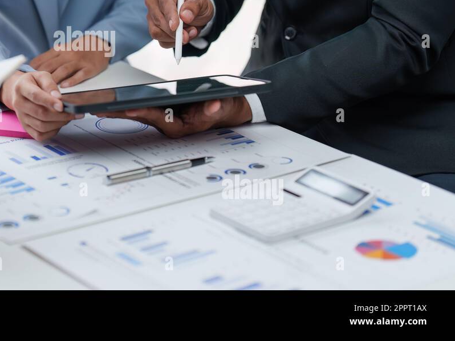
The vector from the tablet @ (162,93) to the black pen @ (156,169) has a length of 7 centimetres.
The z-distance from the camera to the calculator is 105 centimetres.
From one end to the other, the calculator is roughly 14 centimetres.
